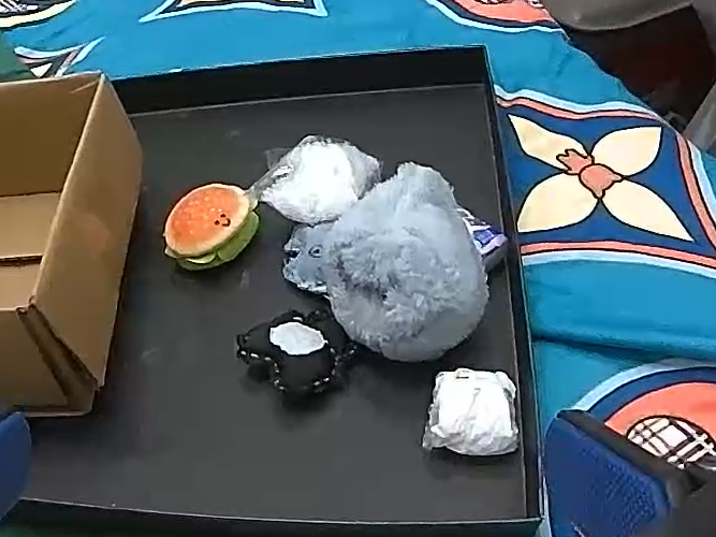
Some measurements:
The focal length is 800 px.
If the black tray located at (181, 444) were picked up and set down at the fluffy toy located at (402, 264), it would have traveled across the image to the right.
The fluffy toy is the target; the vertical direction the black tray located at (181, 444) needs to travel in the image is up.
